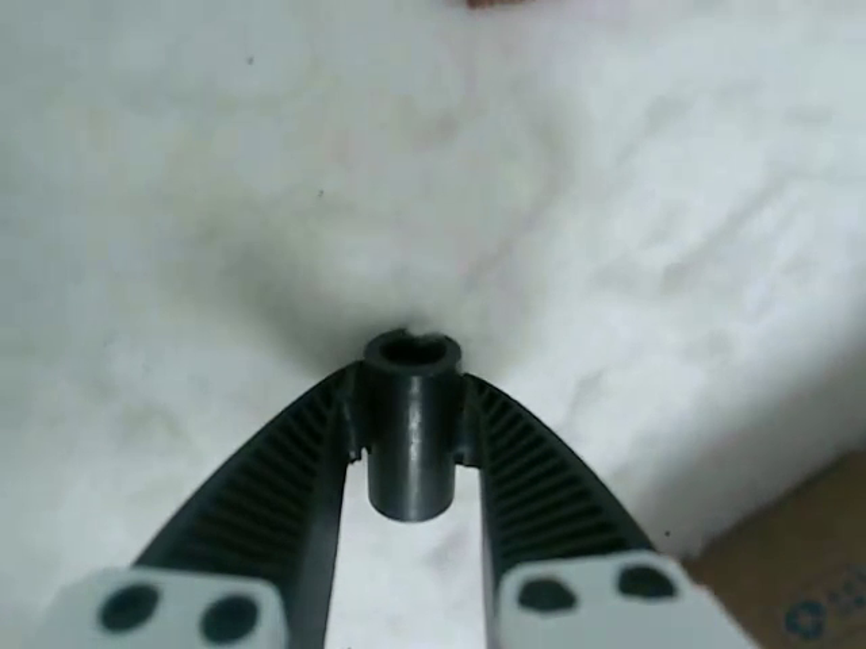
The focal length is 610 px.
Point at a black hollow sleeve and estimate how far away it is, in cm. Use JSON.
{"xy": [410, 445], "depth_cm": 12.8}
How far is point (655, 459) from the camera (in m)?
0.16
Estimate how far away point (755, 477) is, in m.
0.16
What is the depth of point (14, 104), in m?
0.11
